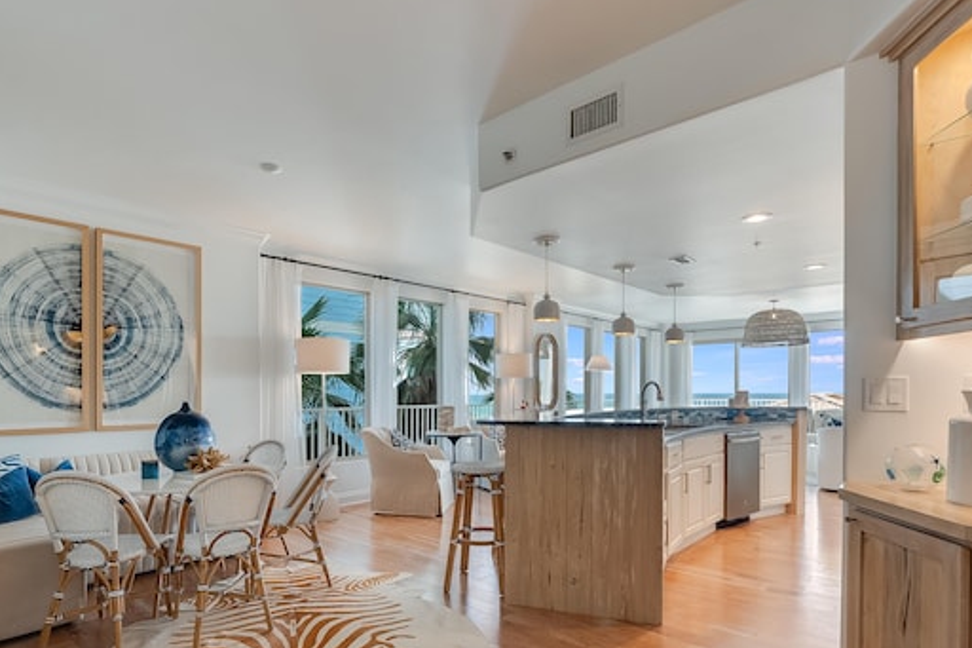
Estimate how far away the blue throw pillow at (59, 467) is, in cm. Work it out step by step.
Endpoints: (29, 483), (70, 460)
Real size ≈ 29.9 cm
Size in the image = sqrt((70 - 29)^2 + (483 - 460)^2) = 47 px
Focal length ≈ 580 px
Depth = focal length * real size / size in the image = 580 * 29.9 / 47 = 369.0 cm
